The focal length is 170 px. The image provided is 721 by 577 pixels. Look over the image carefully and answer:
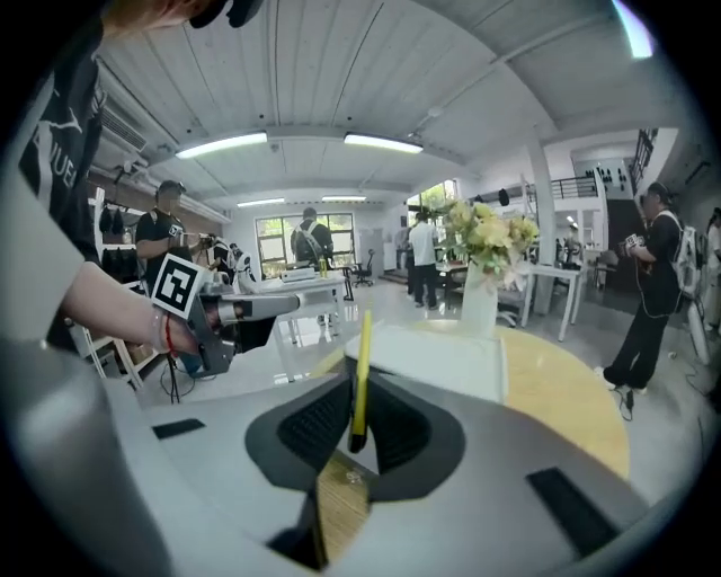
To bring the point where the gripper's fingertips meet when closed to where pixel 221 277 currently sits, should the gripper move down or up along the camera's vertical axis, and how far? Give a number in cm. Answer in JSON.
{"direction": "up", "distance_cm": 7.4}

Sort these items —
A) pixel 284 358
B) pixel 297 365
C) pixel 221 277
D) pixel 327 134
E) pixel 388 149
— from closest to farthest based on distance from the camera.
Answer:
pixel 221 277 < pixel 284 358 < pixel 297 365 < pixel 327 134 < pixel 388 149

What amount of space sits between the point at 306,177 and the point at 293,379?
4.305 metres

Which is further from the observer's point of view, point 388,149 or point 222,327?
point 388,149

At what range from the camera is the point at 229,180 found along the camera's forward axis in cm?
285.2

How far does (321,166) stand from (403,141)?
6.538ft

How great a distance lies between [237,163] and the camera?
7.776 ft

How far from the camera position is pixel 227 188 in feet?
10.286

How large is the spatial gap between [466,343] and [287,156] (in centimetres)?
387.1

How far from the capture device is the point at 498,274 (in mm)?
265

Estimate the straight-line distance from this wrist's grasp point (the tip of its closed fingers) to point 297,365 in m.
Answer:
1.788

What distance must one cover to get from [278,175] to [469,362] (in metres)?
4.619

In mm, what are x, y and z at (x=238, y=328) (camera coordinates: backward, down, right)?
(-237, 62, -204)

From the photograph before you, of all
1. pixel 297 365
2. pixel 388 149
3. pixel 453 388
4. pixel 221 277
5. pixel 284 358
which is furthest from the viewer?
pixel 388 149

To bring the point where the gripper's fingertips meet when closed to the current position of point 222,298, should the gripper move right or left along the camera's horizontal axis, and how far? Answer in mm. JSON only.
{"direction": "left", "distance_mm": 194}

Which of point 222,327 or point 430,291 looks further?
point 430,291

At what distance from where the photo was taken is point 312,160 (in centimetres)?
290.5

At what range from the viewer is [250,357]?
1.752 m

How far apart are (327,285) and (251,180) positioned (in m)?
3.980

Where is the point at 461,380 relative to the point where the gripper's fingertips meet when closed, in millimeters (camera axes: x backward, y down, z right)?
(-89, 68, 139)

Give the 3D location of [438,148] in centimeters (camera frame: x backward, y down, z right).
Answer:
(-266.0, -286.2, 151.2)

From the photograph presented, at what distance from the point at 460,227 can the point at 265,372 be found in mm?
1990

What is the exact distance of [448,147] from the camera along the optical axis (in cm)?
257.8

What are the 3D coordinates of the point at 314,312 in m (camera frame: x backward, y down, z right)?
(-1.315, 0.178, -0.387)

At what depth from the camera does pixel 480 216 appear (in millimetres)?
278

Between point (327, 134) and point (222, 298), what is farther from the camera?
point (327, 134)

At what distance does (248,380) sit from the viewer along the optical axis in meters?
1.407
